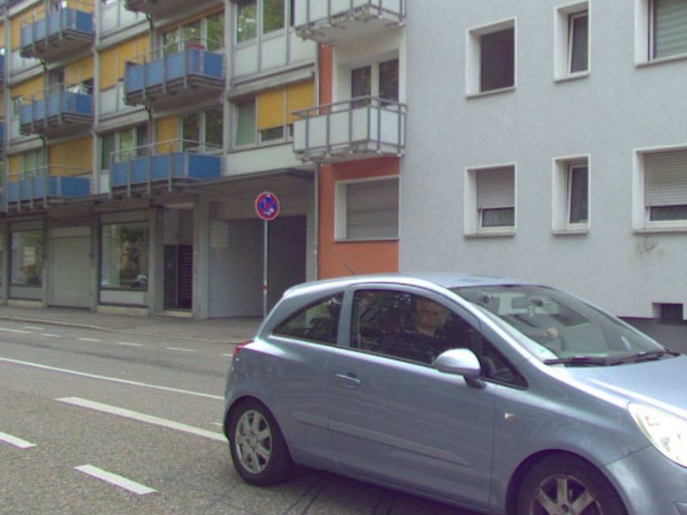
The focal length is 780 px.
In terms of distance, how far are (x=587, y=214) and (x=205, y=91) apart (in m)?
12.9

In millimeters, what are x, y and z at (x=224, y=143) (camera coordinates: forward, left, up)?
(22351, 3162, 3054)

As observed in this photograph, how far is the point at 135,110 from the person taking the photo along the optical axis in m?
26.5

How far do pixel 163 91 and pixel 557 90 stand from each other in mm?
12689

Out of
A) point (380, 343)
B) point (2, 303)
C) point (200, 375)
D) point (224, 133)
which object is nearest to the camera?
point (380, 343)

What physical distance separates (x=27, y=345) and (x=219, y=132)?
12.0m

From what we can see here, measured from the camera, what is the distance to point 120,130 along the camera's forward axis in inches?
1075

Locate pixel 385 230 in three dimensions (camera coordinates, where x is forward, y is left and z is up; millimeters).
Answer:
(17597, -992, 598)

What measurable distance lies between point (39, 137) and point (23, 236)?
4.73m

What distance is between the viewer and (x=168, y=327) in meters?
21.5

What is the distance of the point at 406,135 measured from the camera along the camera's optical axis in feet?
54.8

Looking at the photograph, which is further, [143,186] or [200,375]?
[143,186]

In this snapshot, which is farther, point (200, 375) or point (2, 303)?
point (2, 303)

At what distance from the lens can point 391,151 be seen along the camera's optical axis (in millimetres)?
16705

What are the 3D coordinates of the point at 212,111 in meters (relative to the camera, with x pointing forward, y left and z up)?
(25.85, 4.02, 4.50)

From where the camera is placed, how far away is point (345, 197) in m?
18.6

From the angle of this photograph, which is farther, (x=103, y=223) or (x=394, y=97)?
(x=103, y=223)

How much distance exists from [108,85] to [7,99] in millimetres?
8797

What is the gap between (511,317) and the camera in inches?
168

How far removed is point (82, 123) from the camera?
28548 millimetres

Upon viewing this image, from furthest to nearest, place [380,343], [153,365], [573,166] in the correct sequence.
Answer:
[573,166] > [153,365] > [380,343]

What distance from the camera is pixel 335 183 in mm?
18509

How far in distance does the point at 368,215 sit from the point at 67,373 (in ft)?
27.2
